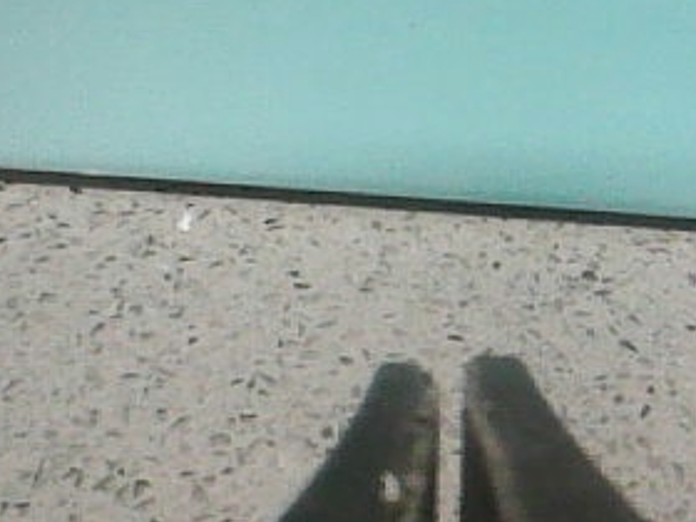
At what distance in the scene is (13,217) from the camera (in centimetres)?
21.4

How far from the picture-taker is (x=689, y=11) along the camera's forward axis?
7.09 inches

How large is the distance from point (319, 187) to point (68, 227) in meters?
0.043

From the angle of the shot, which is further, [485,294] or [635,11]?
[485,294]

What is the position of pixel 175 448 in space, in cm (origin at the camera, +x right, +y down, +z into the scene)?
(-2.4, 2.6, 17.8)

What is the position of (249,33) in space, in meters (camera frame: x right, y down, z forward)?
(-0.015, -0.036, 0.191)

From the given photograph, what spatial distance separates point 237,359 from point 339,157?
0.131ft

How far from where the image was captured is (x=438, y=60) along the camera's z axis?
7.53 inches

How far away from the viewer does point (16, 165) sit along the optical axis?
0.713 ft

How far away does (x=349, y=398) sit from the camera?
185 millimetres

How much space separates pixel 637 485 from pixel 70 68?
4.29 inches

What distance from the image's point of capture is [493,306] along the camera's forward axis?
0.201m

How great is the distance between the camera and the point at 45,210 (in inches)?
8.49

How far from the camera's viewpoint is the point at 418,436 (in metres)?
0.097

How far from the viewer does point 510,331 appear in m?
0.196

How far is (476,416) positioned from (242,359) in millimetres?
94

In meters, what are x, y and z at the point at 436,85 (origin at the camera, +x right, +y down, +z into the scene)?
(0.014, -0.028, 0.195)

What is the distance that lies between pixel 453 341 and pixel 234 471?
0.134ft

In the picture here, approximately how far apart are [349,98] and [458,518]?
0.351ft

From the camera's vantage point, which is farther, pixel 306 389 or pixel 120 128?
pixel 120 128
